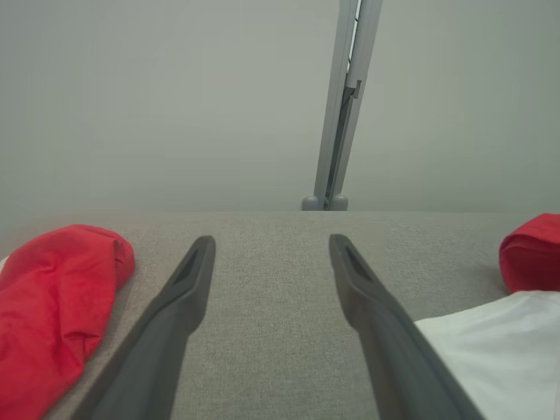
What's the depth of the garment at (546, 326) in this frame? (Unit: cm) Leave out the unit.

20.9

Say the depth of the point at (85, 196). (Unit: cm) Leave out the unit.

68.0

How far from the camera would you say the point at (325, 289) is? (Unit: cm) Leave out the unit.

27.8

Does the point at (244, 351) or the point at (37, 158) sit farther from the camera?

point at (37, 158)

What depth does the camera see the point at (57, 337) at? (Unit: cm) Leave out the unit.

19.6

